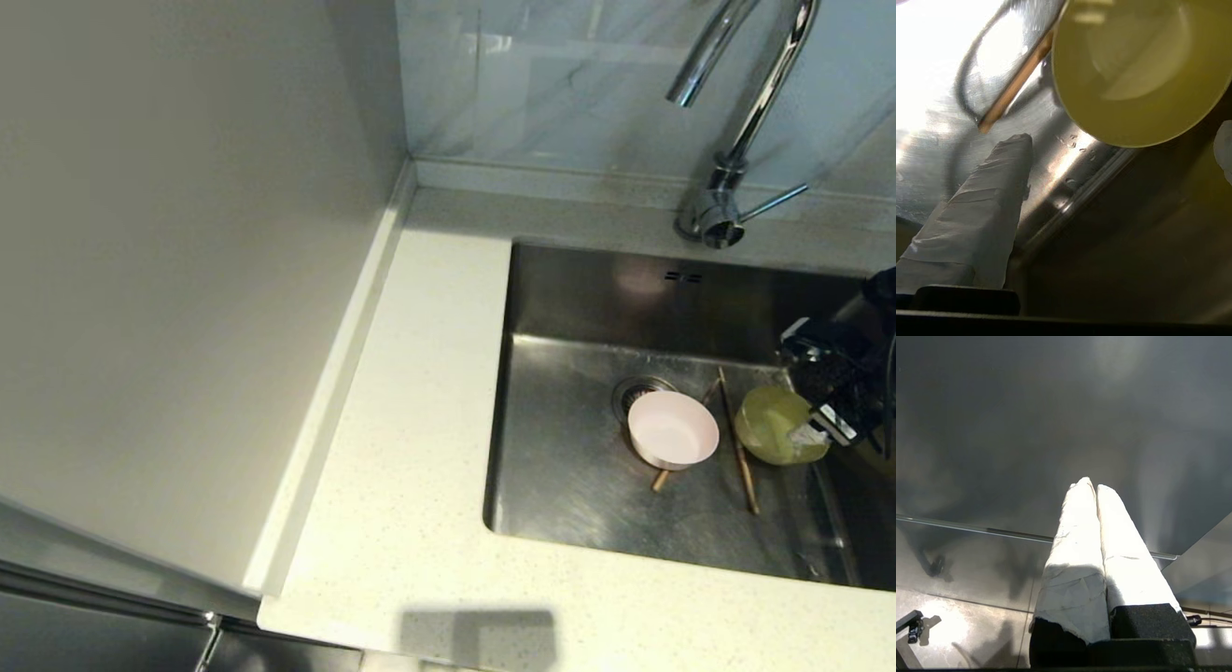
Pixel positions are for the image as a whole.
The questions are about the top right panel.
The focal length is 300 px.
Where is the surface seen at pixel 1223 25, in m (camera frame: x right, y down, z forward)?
(0.100, -0.091, 0.178)

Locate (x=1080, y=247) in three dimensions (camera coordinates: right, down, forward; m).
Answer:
(0.016, 0.074, 0.277)

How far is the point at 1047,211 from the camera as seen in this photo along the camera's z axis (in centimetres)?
29.3

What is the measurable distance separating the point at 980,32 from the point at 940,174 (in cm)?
12.0

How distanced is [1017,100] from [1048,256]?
15.3 cm

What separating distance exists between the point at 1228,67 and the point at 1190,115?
39mm

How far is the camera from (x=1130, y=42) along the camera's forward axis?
0.210 meters

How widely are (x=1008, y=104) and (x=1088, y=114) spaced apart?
67mm

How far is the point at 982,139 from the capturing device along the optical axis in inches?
9.90

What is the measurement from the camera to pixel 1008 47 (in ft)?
0.705

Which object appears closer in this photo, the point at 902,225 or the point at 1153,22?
the point at 1153,22

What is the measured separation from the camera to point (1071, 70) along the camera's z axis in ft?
0.669

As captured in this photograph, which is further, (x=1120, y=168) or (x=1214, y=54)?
(x=1120, y=168)

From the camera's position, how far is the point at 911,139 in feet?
0.807

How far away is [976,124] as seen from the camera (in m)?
0.245

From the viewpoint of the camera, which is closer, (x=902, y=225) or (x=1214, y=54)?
(x=1214, y=54)

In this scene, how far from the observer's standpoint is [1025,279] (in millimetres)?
308

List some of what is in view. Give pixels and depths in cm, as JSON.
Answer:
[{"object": "yellow bowl", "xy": [1146, 69], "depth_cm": 21.8}]
